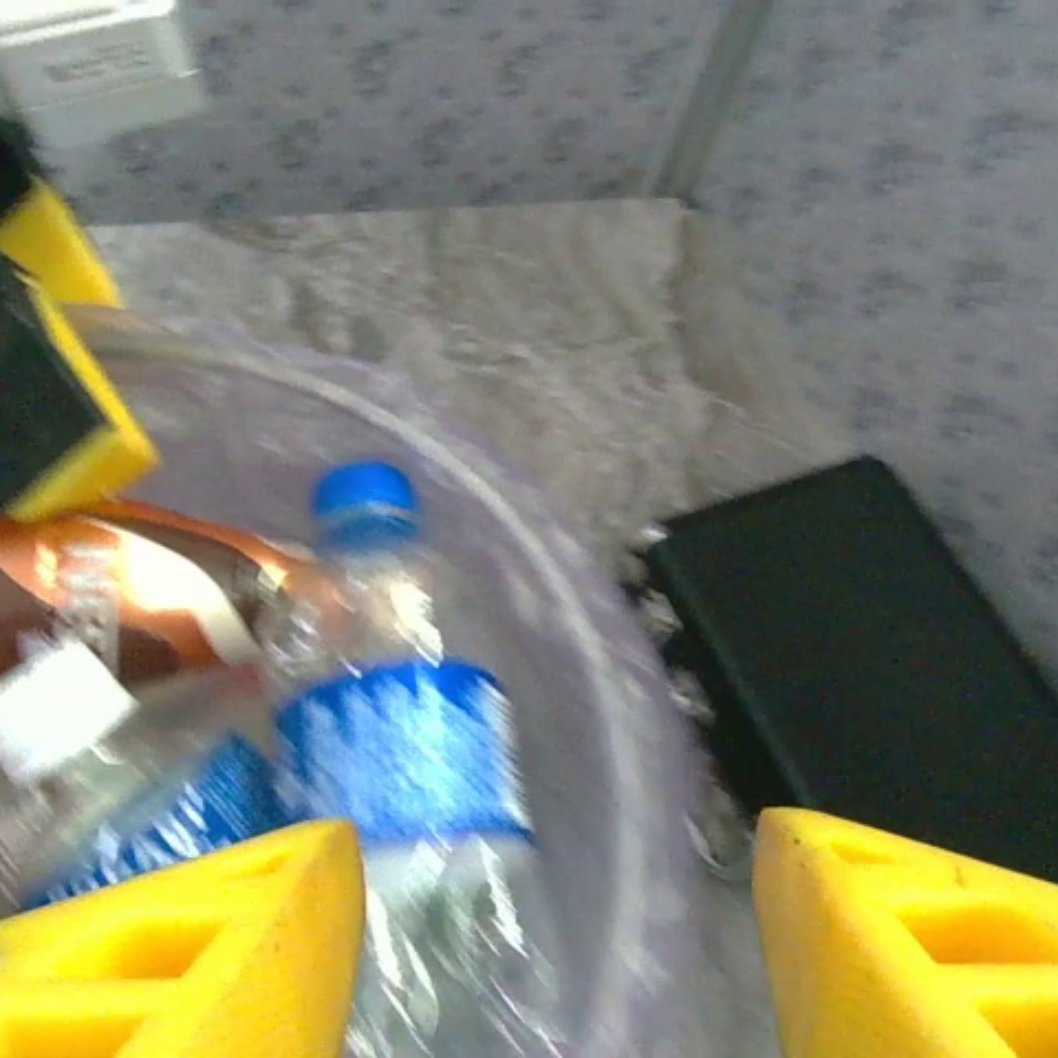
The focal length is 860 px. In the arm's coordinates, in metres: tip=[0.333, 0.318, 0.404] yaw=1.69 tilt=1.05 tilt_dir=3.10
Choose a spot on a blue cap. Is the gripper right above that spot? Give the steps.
Blue cap: at (369, 483)
Going straight down, the gripper lands at: (438, 968)
Offset right in the image ≈ -0.026 m
Offset up in the image ≈ 0.123 m
Image right, in the arm's axes = (cos(yaw), sin(yaw)) = (cos(1.69), sin(1.69)) = (-0.119, 0.993)
Image up, in the arm's axes = (-sin(yaw), cos(yaw)) = (-0.993, -0.119)
Move = offset right × image right + offset up × image up = -0.026 × (-0.119, 0.993) + 0.123 × (-0.993, -0.119) = (-0.119, -0.040) m
Goal = tip + move = (0.333, 0.318) + (-0.119, -0.040) = (0.214, 0.278) m
Length of the move = √((-0.119)² + (-0.040)²) = 0.126 m
Lined up (within 0.02 m)? 0.126 ≥ 0.02, so no
